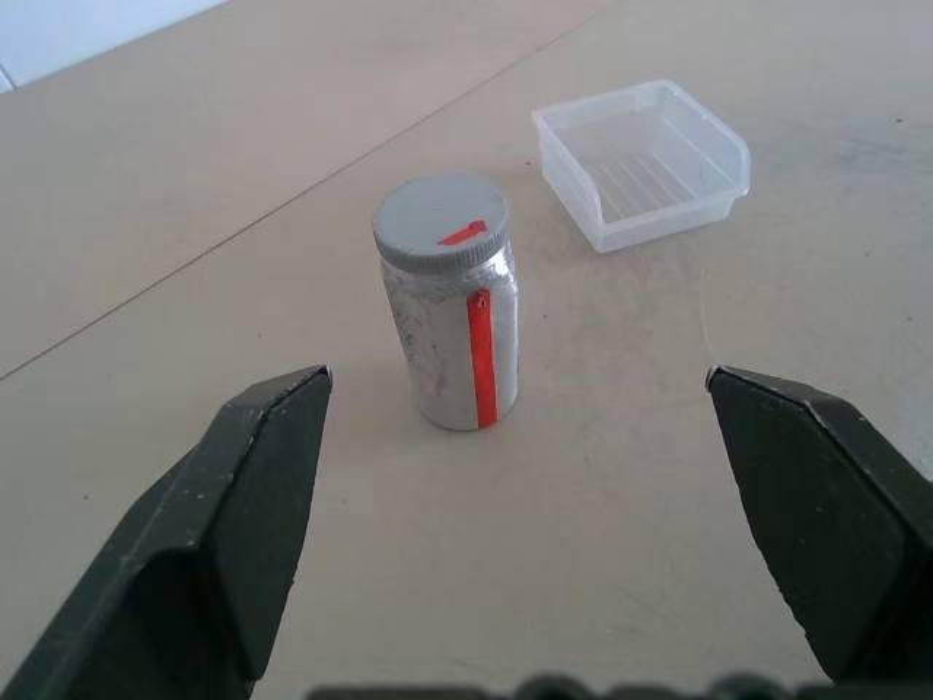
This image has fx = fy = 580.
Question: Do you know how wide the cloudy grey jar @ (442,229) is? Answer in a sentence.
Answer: The cloudy grey jar @ (442,229) is roughly 4.8 centimeters across.

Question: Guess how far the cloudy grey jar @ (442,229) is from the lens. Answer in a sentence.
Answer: The range from the camera to the cloudy grey jar @ (442,229) is 19.5 centimeters.

